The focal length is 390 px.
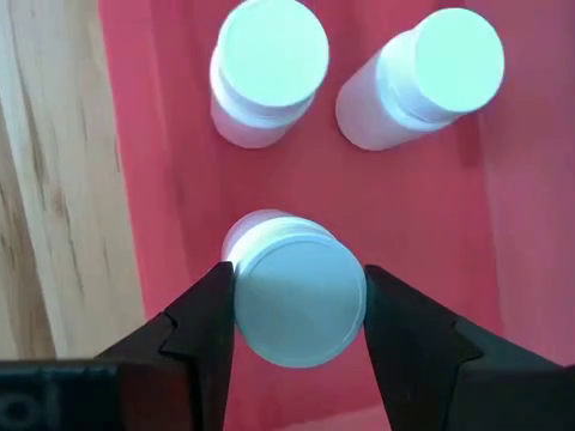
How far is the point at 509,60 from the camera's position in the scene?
0.641 feet

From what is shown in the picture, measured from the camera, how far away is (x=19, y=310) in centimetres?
17.1

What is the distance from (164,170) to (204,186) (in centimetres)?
2.0

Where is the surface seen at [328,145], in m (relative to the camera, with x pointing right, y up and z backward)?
(0.021, 0.036, -0.200)

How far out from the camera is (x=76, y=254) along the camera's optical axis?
0.176 metres

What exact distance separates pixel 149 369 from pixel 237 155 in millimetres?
151

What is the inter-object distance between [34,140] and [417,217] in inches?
7.61

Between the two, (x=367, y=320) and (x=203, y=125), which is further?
(x=203, y=125)

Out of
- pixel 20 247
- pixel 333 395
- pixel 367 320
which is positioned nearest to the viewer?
pixel 367 320

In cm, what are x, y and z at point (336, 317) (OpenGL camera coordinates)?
(1.2, -2.6, -9.9)

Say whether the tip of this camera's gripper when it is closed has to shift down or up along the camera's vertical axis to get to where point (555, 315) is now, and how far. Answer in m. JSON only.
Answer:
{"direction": "down", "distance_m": 0.029}

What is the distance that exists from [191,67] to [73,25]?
0.056 m

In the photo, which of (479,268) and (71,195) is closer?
(71,195)

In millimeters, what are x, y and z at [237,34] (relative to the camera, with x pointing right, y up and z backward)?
(-16, 56, -120)

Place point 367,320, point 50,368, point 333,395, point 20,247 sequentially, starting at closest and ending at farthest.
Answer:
point 50,368 → point 367,320 → point 20,247 → point 333,395

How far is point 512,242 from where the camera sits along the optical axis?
213 millimetres

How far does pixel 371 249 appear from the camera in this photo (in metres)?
0.206

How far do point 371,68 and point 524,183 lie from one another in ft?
0.347

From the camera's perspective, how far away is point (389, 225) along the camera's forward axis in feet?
0.681

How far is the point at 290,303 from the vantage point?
9.7cm

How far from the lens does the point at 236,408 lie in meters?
0.192

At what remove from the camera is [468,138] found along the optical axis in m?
0.216

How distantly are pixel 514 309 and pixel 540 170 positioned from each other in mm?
77

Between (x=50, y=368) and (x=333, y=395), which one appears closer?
(x=50, y=368)

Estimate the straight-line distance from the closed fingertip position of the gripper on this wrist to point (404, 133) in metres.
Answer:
0.086

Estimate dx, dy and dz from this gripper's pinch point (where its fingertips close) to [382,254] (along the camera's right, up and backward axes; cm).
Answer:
(4.5, 0.0, -9.7)

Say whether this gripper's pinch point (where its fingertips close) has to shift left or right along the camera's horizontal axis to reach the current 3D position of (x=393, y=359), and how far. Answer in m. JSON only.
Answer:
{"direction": "right", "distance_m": 0.018}
